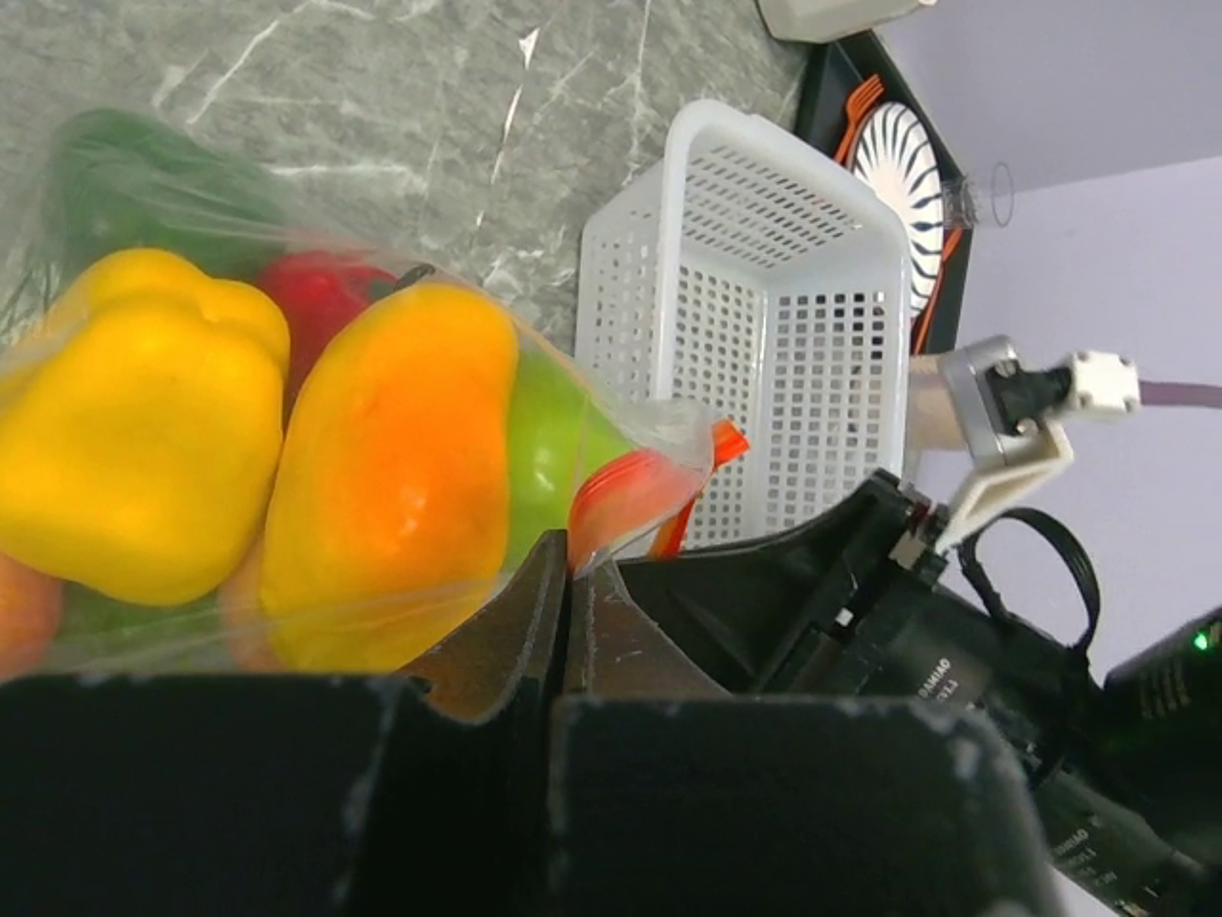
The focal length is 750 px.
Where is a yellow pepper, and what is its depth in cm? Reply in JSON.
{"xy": [142, 400], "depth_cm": 18.9}
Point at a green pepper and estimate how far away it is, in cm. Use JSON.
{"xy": [134, 182], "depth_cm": 28.4}
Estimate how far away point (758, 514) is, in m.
0.573
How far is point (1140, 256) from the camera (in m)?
0.765
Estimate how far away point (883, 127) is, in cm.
68.2
